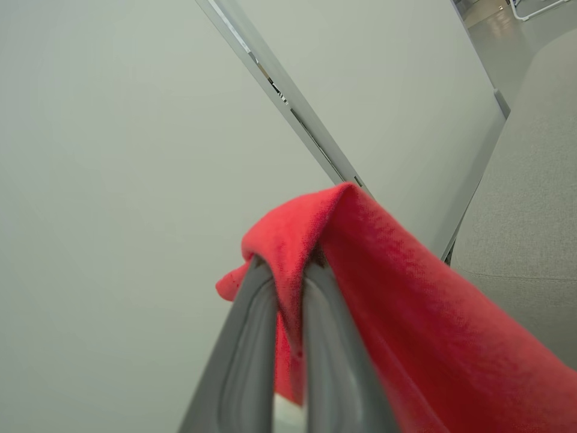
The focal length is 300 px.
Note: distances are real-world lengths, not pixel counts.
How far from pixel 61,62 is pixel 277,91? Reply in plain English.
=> Taking depth into account, pixel 277,91 and pixel 61,62 are 399 millimetres apart.
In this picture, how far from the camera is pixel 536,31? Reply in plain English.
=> The z-distance from the camera to pixel 536,31 is 1817 millimetres.
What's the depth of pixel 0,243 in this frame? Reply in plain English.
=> The photo places pixel 0,243 at a depth of 371 millimetres.
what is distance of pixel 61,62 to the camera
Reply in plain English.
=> The camera sees pixel 61,62 at a depth of 418 millimetres.
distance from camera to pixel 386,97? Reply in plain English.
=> The camera is separated from pixel 386,97 by 820 millimetres.
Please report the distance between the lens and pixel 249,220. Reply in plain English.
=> The camera is separated from pixel 249,220 by 603 millimetres.
